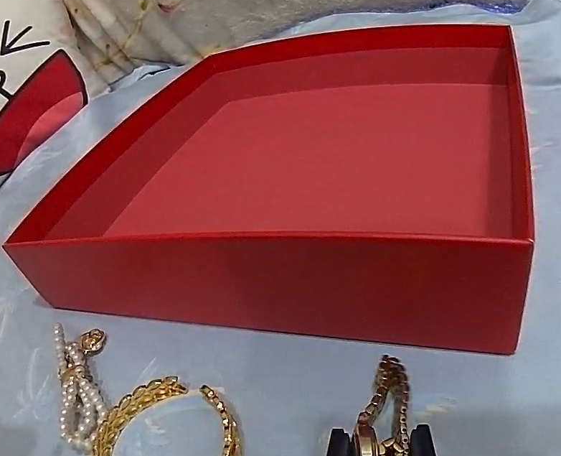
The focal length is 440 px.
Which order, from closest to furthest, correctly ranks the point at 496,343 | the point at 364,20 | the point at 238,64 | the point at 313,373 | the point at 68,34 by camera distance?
the point at 496,343
the point at 313,373
the point at 238,64
the point at 364,20
the point at 68,34

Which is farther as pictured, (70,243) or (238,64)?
(238,64)

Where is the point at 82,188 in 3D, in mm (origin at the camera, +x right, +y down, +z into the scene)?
(-122, -30, 256)

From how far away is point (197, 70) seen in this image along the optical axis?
0.350 metres

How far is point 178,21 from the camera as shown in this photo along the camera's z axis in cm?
53.1

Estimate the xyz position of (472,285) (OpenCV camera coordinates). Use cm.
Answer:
(5.2, 1.5, 11.2)

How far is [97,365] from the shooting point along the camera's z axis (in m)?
0.182

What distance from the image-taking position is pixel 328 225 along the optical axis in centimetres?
20.6

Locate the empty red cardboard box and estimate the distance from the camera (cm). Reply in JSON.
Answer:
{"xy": [306, 276], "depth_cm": 13.5}

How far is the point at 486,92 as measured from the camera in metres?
0.278

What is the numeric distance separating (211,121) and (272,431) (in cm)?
28.3

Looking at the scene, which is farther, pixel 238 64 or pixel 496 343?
pixel 238 64

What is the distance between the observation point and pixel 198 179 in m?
0.283

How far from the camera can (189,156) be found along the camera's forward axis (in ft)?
1.047

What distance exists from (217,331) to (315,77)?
0.780 feet

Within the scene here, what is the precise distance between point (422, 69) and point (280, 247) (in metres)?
0.235

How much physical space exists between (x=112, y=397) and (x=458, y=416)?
134mm

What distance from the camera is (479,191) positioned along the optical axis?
0.195 m
